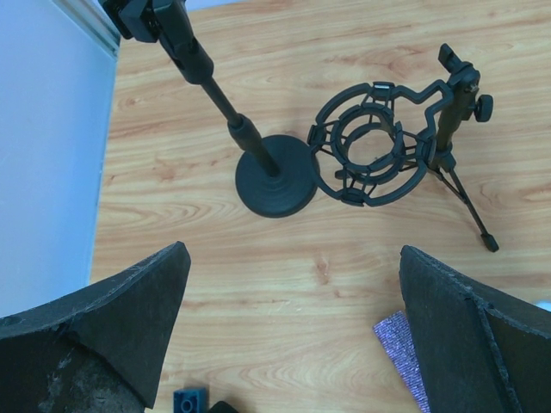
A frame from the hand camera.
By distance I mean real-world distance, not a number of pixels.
Input: how far is it the spot at <263, 270> to the spot at <39, 200>
Output: 308 mm
Input: Please estimate how far the spot at <124, 231> lies from the spot at <354, 397>.
Output: 367 mm
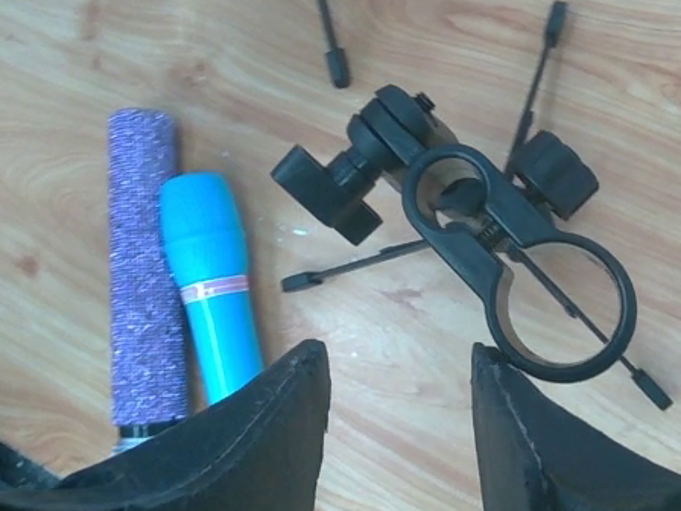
Input: how far is it the spot at <108, 37> to the spot at <631, 254>
Output: 358 mm
Input: Please estimate how far the spot at <294, 495> lies from the spot at <289, 136>.
Output: 310 mm
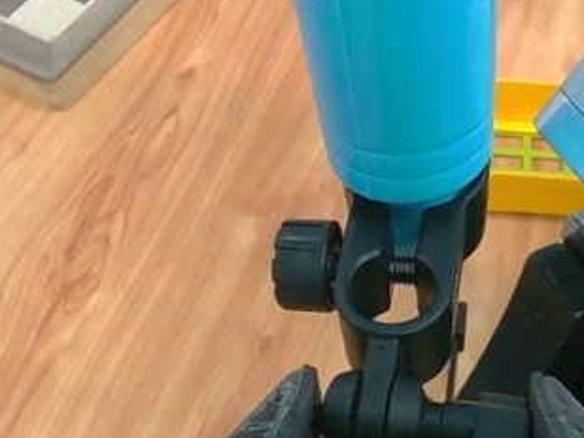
Input: how far is it the spot at <454, 150> to the spot at <186, 110>
Output: 359 mm
Input: Please estimate how far the spot at <286, 57> lies from the spot at <452, 142>.
Output: 374 mm
